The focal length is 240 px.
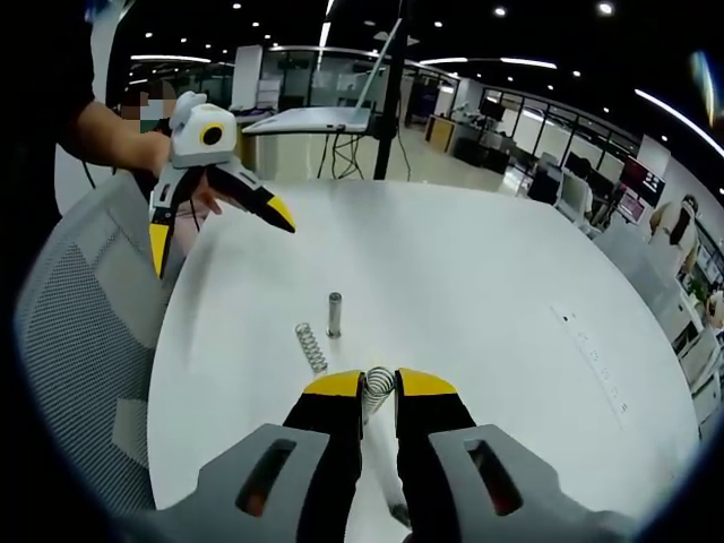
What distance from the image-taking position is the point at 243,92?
3.597 metres

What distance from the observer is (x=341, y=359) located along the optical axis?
223 millimetres

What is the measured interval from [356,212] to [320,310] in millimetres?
244

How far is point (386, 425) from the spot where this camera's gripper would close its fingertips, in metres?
0.093

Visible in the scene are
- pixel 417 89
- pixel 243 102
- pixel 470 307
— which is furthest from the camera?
pixel 417 89

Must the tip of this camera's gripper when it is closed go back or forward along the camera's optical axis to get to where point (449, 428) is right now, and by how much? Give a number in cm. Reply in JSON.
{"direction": "back", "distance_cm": 6.6}

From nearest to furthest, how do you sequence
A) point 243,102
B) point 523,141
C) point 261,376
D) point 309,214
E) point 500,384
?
point 261,376
point 500,384
point 309,214
point 243,102
point 523,141

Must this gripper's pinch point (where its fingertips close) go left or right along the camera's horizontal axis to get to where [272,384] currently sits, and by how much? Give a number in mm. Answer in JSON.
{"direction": "left", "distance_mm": 96}

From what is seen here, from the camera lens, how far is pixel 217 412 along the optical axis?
0.502 ft

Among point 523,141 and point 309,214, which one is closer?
point 309,214

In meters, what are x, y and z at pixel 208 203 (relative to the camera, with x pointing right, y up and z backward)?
(-0.213, 0.085, -0.254)

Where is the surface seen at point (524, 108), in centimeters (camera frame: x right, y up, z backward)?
(366.7, 383.6, -389.9)

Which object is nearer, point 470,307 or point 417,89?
point 470,307

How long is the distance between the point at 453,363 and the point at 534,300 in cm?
21.8

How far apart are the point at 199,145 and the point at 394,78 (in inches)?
20.88

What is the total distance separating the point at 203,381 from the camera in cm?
17.0

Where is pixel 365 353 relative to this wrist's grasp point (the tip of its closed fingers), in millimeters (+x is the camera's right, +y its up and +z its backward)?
(-9, -25, -107)

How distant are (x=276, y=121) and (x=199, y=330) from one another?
0.475 m

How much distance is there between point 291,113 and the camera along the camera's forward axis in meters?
0.552

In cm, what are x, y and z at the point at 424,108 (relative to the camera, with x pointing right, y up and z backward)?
(132.4, 396.3, -488.5)

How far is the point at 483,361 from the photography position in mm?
240

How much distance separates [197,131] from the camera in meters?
0.149

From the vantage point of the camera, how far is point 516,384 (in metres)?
0.217

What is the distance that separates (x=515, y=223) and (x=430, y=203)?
25.3cm

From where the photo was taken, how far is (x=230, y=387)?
0.574ft

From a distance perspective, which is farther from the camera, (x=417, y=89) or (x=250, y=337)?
(x=417, y=89)

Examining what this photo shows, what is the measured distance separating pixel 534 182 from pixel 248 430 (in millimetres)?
4833
